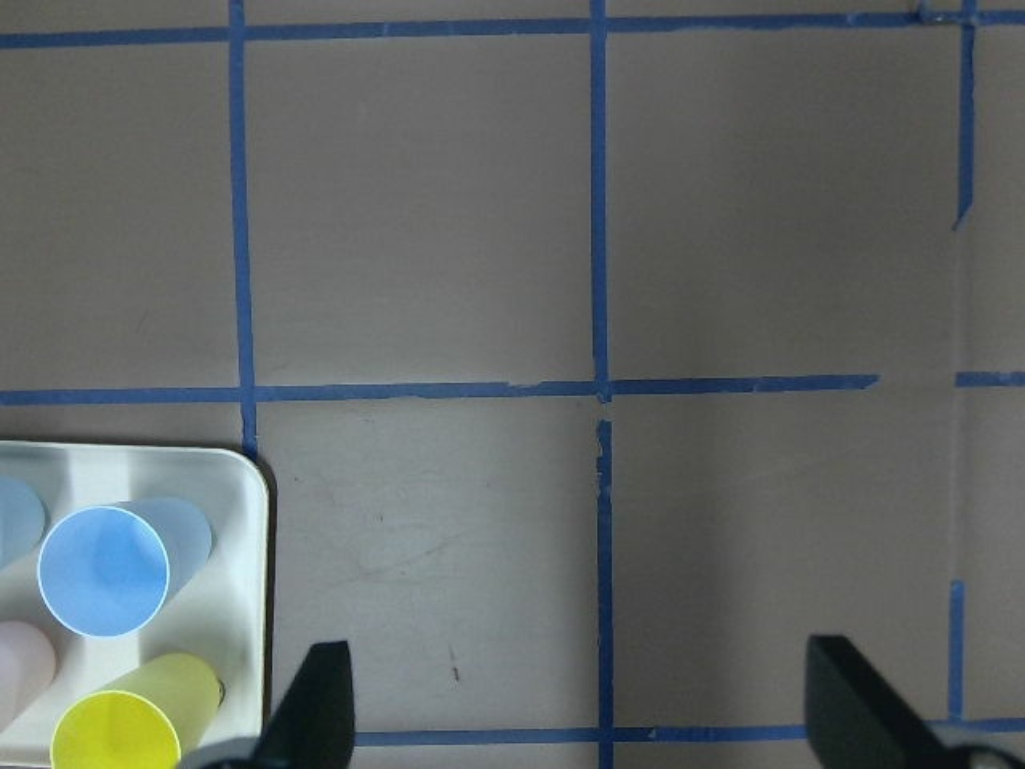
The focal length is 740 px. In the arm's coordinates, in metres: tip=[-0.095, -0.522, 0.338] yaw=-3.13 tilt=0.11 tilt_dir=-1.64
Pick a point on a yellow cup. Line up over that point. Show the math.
Yellow cup: at (120, 728)
Going straight down, the gripper lands at: (535, 472)
Gap right in the picture ≈ -0.265 m
Gap up in the picture ≈ -0.152 m
Picture right, in the arm's axes = (cos(yaw), sin(yaw)) = (cos(-3.13), sin(-3.13)) = (-1.000, -0.012)
Picture up, in the arm's axes = (-sin(yaw), cos(yaw)) = (0.012, -1.000)
Move = gap right × picture right + gap up × picture up = -0.265 × (-1.000, -0.012) + (-0.152) × (0.012, -1.000) = (0.263, 0.155) m
Goal = tip + move = (-0.095, -0.522) + (0.263, 0.155) = (0.168, -0.367) m
Distance to move = √(0.263² + 0.155²) = 0.305 m
Already lined up (within 0.02 m)? 0.305 ≥ 0.02, so no
